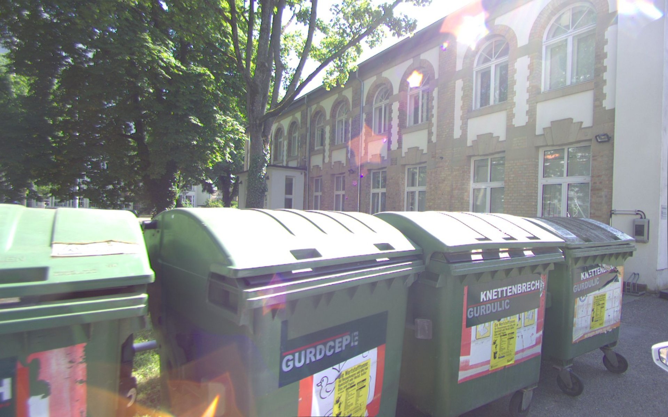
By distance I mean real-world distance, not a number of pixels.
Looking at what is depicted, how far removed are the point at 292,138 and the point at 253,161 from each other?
11505mm

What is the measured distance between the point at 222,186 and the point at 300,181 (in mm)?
22465

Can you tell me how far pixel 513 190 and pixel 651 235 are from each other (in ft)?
10.3

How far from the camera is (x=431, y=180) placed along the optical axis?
12.0 metres

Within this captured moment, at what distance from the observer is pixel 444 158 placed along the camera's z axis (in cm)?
1141

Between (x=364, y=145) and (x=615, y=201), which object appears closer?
(x=615, y=201)

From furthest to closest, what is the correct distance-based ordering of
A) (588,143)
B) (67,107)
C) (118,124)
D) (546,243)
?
(118,124), (67,107), (588,143), (546,243)

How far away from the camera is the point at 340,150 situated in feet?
54.9

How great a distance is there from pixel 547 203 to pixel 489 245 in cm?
891

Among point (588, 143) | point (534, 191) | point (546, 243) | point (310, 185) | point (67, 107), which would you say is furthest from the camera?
point (310, 185)

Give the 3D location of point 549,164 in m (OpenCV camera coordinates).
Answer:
(5.93, -1.26, 9.55)

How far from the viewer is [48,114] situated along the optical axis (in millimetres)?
14489

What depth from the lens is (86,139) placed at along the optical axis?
13.4 metres

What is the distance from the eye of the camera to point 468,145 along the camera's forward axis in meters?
10.8

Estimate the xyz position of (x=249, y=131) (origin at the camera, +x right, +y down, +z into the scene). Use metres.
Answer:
(-2.71, -2.38, 10.63)

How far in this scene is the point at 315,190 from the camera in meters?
19.0

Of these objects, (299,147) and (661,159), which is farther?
(299,147)

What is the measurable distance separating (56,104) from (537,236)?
1860 cm

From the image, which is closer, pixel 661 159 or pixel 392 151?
pixel 661 159

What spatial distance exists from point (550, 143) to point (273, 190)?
518 inches

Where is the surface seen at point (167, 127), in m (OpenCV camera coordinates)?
(-6.33, -3.02, 12.82)

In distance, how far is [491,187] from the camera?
10.9 meters

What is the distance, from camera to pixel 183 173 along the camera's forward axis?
43.9 ft
